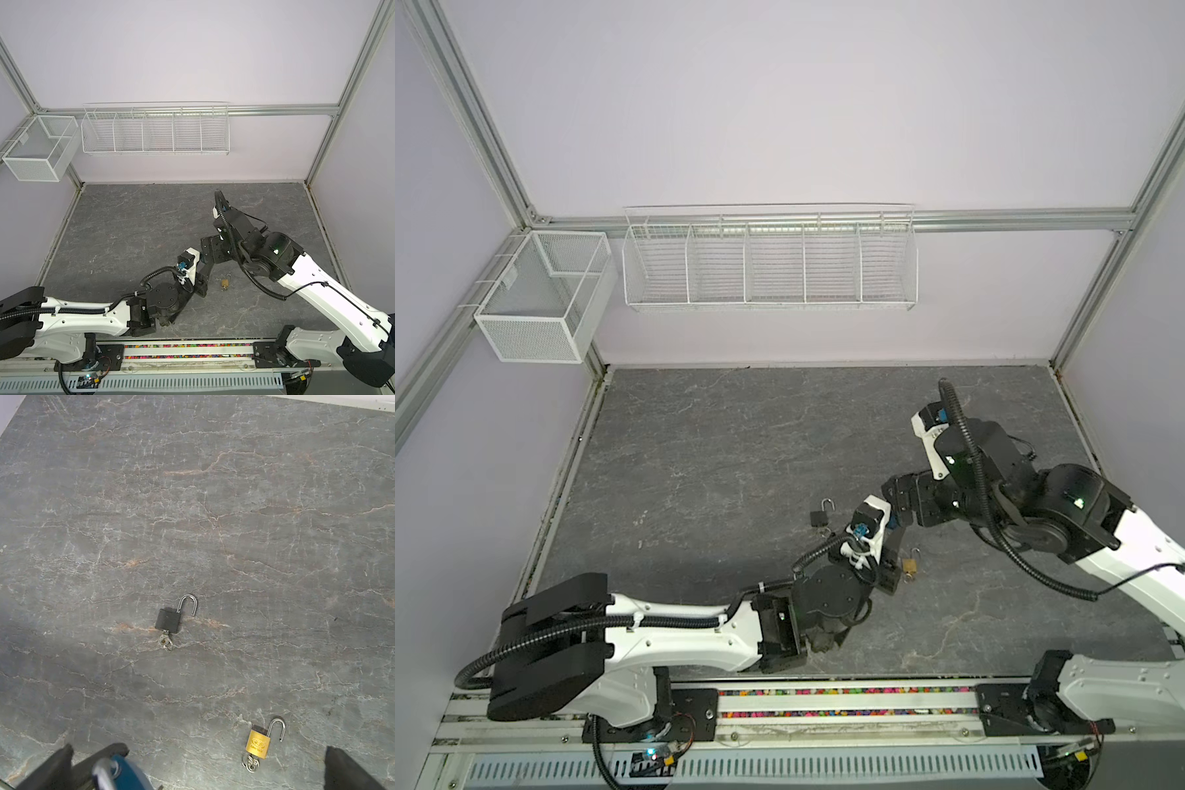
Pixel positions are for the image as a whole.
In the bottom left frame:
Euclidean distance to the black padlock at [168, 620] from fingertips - 0.306 m
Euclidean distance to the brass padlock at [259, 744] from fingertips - 0.270 m
